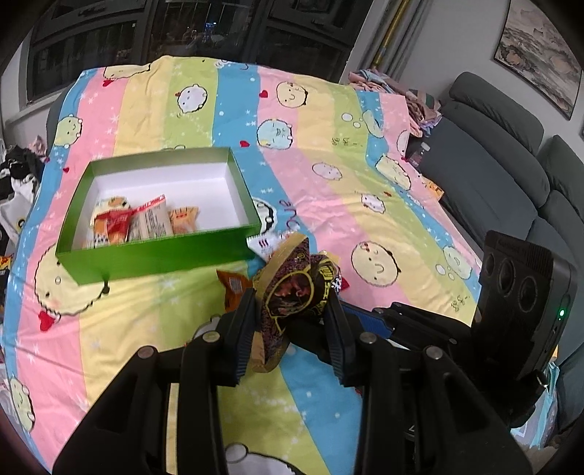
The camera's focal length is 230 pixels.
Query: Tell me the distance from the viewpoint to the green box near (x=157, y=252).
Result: about 0.221 metres
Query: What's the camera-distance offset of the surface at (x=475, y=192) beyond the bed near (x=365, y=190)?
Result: about 0.110 metres
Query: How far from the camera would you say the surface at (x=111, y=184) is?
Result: about 0.298 metres
